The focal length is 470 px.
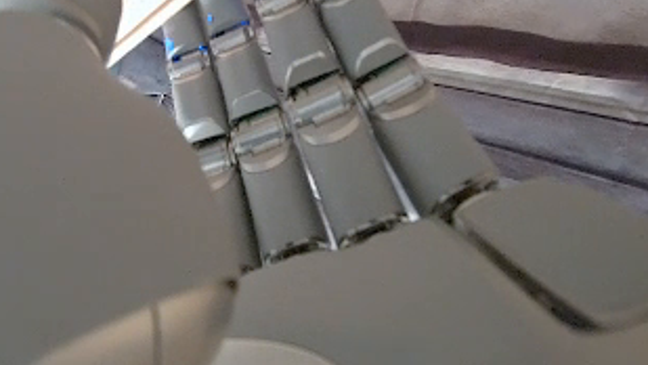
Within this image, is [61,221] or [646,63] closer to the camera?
[61,221]

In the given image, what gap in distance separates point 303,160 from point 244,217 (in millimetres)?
19

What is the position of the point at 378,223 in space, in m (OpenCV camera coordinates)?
(0.010, 0.007, 0.101)

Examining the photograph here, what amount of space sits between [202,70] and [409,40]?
52.4cm

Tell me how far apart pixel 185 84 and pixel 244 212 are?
0.038 m

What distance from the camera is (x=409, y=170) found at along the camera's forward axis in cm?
10.4

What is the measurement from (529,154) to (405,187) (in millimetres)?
467

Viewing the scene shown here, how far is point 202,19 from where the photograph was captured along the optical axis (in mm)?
131

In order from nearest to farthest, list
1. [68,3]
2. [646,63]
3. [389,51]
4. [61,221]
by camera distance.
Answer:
[61,221] < [68,3] < [389,51] < [646,63]

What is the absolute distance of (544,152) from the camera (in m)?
0.527

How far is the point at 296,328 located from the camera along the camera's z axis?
0.209 feet

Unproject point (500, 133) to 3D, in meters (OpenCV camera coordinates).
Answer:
(0.177, -0.051, 0.549)

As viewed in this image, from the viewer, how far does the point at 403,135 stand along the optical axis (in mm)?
107

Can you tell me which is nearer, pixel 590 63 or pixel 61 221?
pixel 61 221

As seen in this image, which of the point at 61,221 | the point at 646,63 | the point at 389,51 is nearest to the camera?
the point at 61,221

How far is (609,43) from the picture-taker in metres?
0.517

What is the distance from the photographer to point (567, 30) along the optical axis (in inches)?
21.05

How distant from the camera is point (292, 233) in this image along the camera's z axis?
10.9 centimetres

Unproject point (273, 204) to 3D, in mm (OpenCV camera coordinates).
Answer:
(-13, 5, 112)

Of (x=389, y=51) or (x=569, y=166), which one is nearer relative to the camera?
(x=389, y=51)

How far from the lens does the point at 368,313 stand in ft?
0.217
